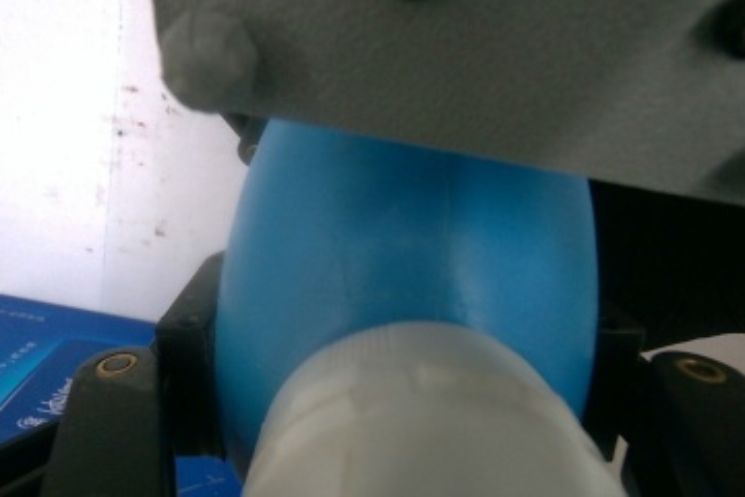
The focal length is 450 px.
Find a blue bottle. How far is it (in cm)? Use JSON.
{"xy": [392, 232], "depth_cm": 6.5}
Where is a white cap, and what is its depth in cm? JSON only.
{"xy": [414, 413], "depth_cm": 4.9}
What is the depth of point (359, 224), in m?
0.066
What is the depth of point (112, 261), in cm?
34.9
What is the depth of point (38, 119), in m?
0.318
